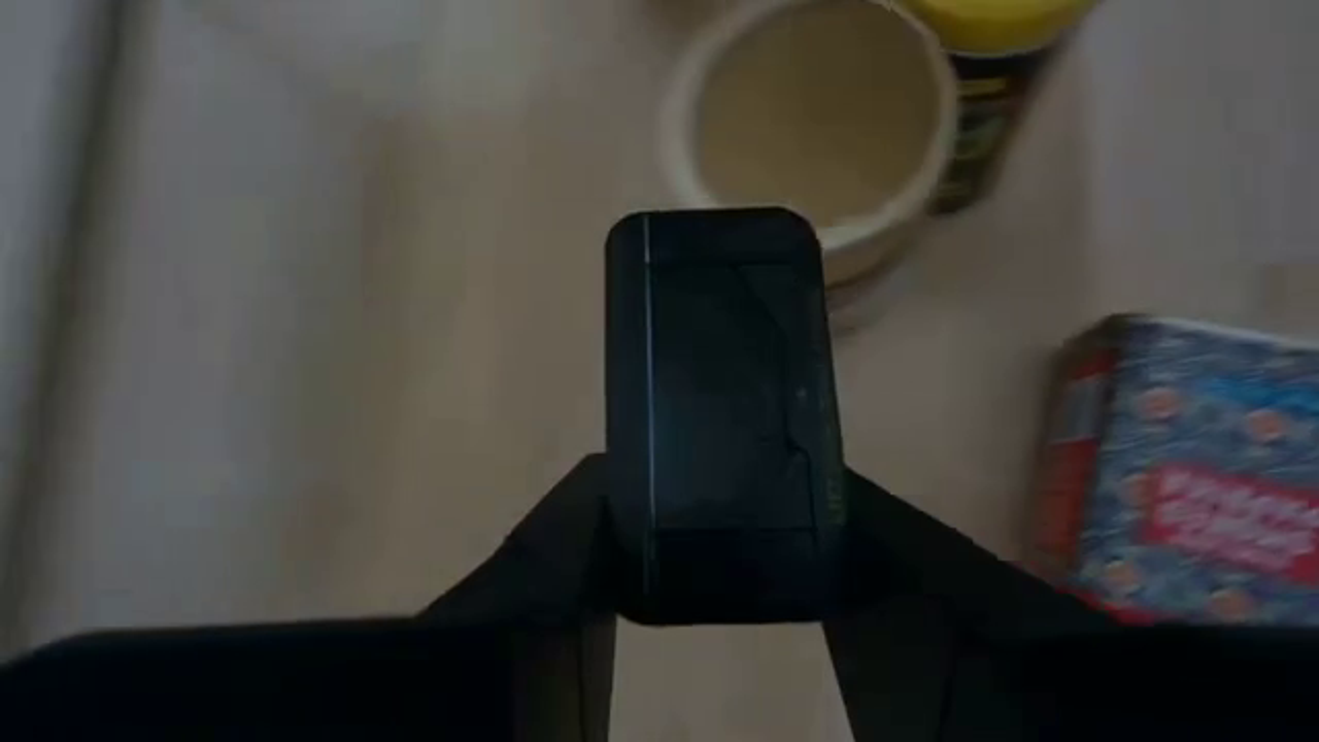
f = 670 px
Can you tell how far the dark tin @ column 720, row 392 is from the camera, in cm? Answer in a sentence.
The distance from the camera to the dark tin @ column 720, row 392 is 8.8 cm.
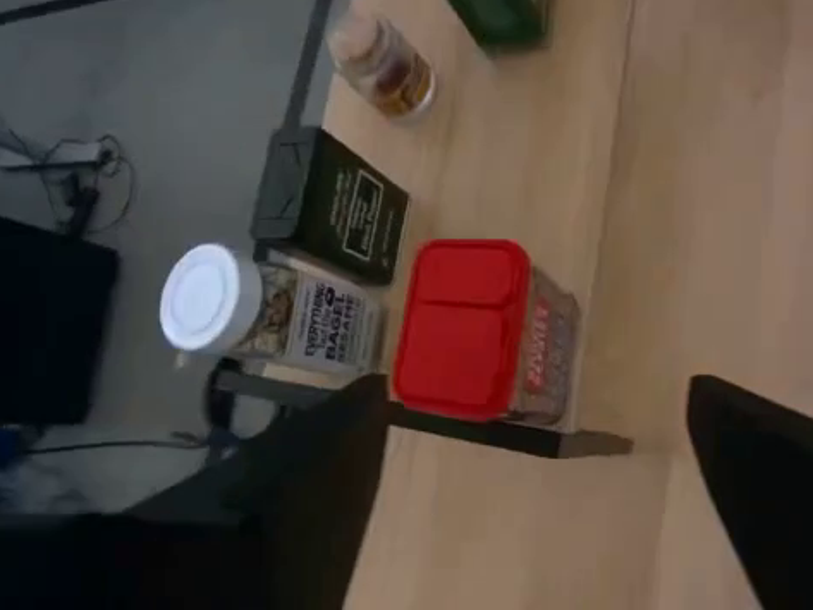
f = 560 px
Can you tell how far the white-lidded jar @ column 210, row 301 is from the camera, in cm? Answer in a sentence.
The distance from the camera to the white-lidded jar @ column 210, row 301 is 21.6 cm.
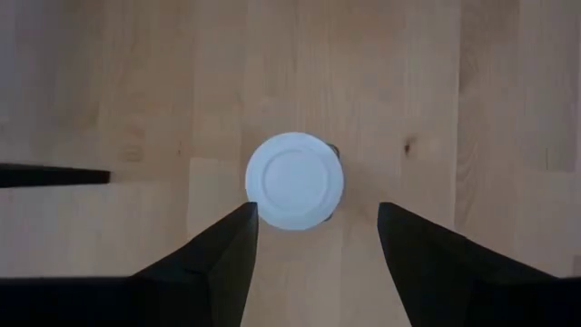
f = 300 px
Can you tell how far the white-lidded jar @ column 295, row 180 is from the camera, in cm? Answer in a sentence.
The distance from the camera to the white-lidded jar @ column 295, row 180 is 13.0 cm.
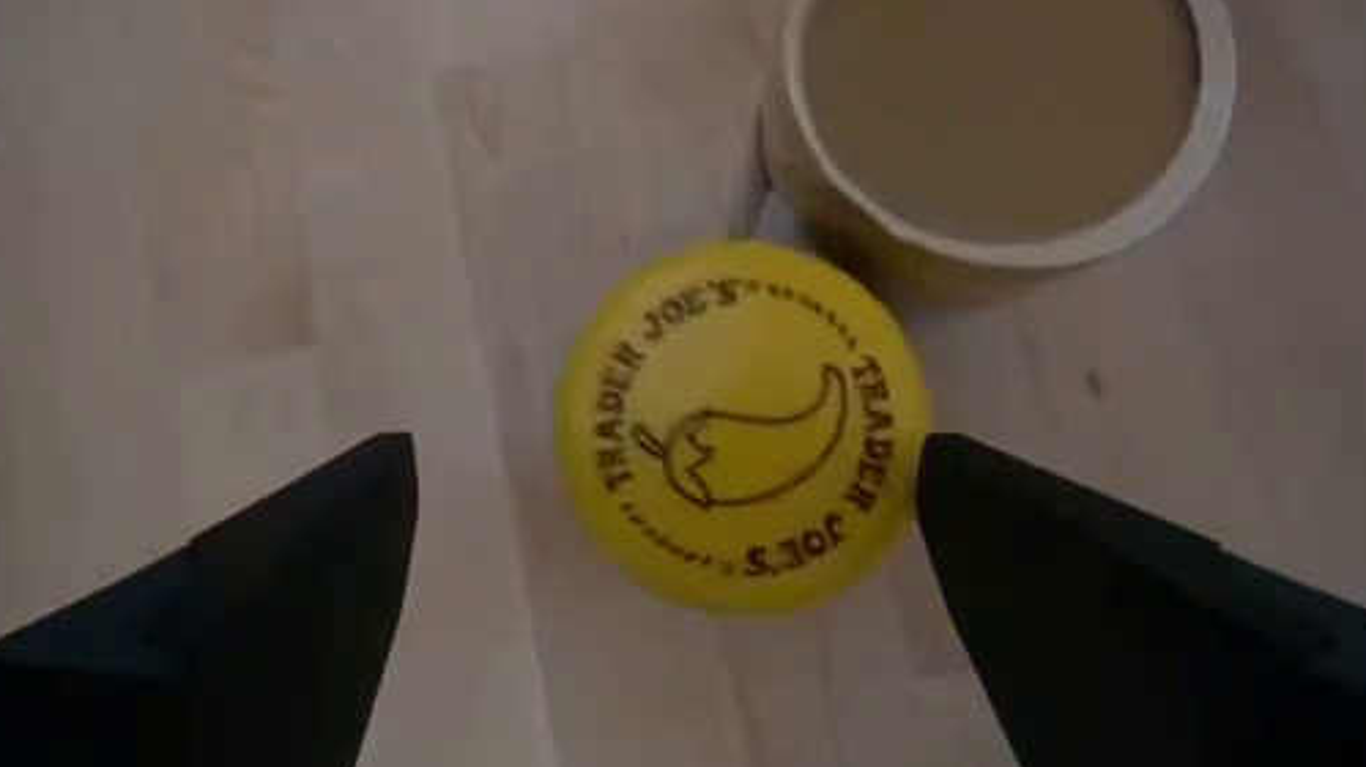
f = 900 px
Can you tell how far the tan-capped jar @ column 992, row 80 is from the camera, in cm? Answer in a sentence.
The distance from the camera to the tan-capped jar @ column 992, row 80 is 12.4 cm.
